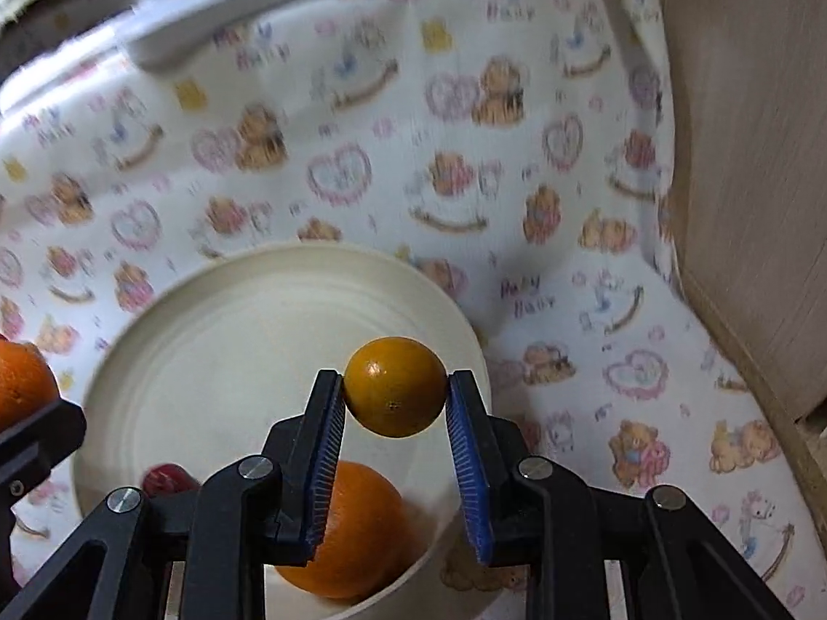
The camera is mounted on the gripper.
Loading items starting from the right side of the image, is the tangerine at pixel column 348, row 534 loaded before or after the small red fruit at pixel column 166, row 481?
before

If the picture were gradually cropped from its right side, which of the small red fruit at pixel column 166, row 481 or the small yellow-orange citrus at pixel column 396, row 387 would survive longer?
the small red fruit

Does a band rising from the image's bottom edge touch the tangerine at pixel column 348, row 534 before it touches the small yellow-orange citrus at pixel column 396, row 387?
yes

